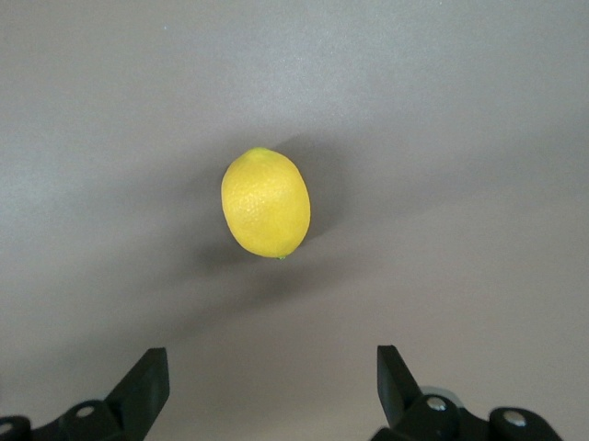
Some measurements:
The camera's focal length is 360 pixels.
Operator: How far is point (568, 366) from me, looking through this camera? Round it.
Robot: 35 centimeters
Operator: Of point (442, 372) and point (378, 88), which lies nearer to the camera?
Robot: point (378, 88)
Operator: If I'm looking through this camera, how far away is point (476, 423)? Round it.
Robot: 10 centimeters
Operator: Guess how far point (290, 152) is from the lens. Round it.
Robot: 29 centimeters
Operator: which of point (448, 364) and point (479, 195) does the camera see from farther away
Robot: point (448, 364)
Operator: Based on this photo, what's the distance between point (290, 152) and point (378, 88)? Round it.
Robot: 8 centimeters
Operator: how far between point (568, 366) and point (479, 195)
Round it.
Robot: 21 centimeters
